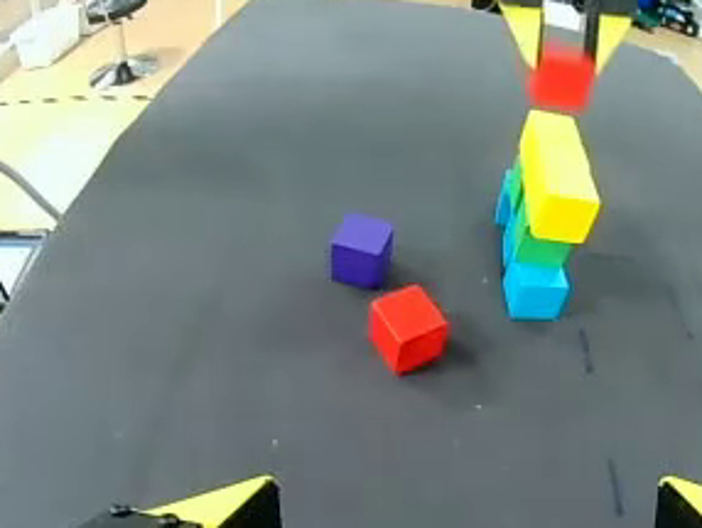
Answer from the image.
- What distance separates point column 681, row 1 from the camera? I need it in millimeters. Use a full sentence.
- Point column 681, row 1 appears at a camera distance of 3306 millimeters.
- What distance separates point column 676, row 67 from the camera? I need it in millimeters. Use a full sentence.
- Point column 676, row 67 appears at a camera distance of 665 millimeters.
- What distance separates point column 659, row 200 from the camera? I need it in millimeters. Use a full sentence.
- Point column 659, row 200 appears at a camera distance of 399 millimeters.
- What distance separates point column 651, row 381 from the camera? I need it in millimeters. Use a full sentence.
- Point column 651, row 381 appears at a camera distance of 267 millimeters.
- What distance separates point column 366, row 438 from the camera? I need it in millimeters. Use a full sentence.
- Point column 366, row 438 appears at a camera distance of 249 millimeters.
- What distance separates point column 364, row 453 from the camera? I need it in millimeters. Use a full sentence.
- Point column 364, row 453 appears at a camera distance of 243 millimeters.
